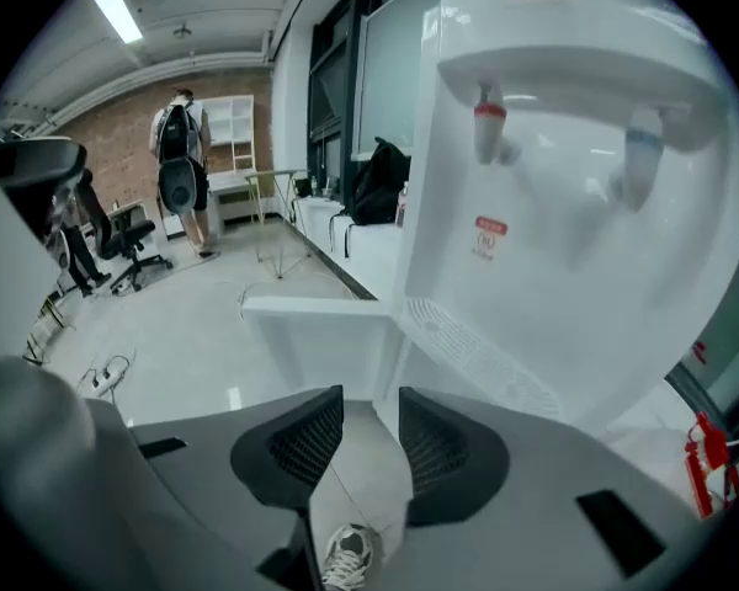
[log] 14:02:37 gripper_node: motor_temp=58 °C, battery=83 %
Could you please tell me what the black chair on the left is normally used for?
It is normally used for sitting on, usually at a desk.
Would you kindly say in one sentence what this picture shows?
It shows a gripper in front of an open white water dispenser in an office-like room, with a person standing in the background.
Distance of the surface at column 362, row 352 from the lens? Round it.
The camera is 40 cm from the surface at column 362, row 352.
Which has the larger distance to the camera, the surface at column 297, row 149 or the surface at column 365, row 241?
That's the surface at column 297, row 149.
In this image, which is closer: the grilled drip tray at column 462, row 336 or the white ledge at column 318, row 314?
The grilled drip tray is closest.
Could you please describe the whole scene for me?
The view looks past two dark, textured gripper jaws towards a white water dispenser in an indoor room with a pale floor. Behind it, a person wearing a backpack stands near white shelves and a brick wall, with an office chair to the left. A black bag rests on a white ledge by the window.
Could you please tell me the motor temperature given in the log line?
The motor temperature in the log line is 58 °C.
